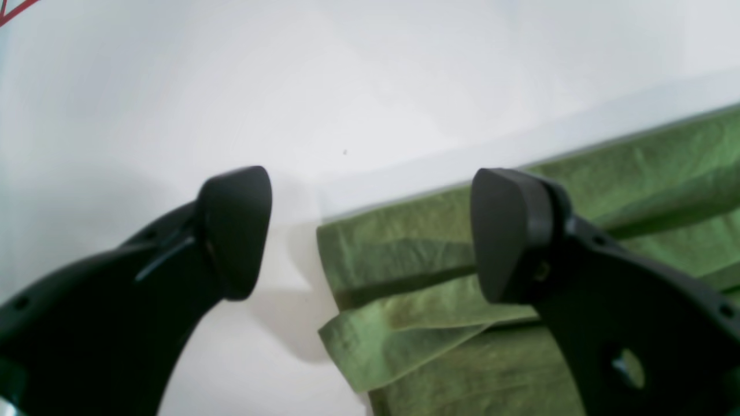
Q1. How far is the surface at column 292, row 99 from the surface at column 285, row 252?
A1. 10.4 cm.

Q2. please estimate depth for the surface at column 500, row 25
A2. 18.0 cm.

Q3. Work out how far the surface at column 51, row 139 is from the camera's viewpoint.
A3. 24.9 cm.

